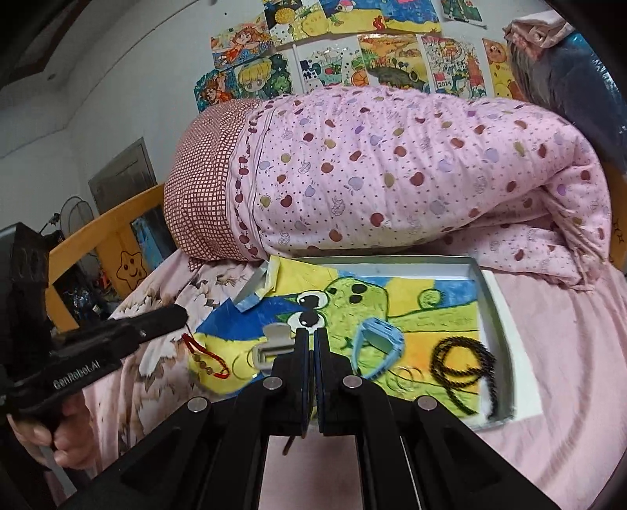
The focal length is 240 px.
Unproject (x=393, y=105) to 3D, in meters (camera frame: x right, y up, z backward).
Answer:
(0.140, 0.280, -0.314)

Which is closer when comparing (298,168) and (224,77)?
(298,168)

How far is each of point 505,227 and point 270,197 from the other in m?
0.39

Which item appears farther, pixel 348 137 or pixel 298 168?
pixel 298 168

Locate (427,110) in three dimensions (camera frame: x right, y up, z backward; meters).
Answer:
(0.187, 0.258, -0.284)

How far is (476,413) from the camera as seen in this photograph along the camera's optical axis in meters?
0.16

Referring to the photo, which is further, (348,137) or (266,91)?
(266,91)

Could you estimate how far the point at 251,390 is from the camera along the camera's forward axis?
73 millimetres

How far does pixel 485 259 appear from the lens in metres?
0.31

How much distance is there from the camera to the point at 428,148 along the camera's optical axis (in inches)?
9.99

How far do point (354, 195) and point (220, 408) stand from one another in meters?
0.29

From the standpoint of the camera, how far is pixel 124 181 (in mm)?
1220

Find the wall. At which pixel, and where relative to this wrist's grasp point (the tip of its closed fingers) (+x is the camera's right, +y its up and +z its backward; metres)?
(296,68), offset (-0.057, 0.898, -0.615)

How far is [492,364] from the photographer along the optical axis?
187 millimetres

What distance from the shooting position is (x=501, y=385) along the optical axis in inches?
6.33

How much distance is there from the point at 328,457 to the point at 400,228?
10.96 inches

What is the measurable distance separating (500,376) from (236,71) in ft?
4.25

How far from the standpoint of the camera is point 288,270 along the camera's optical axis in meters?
0.40
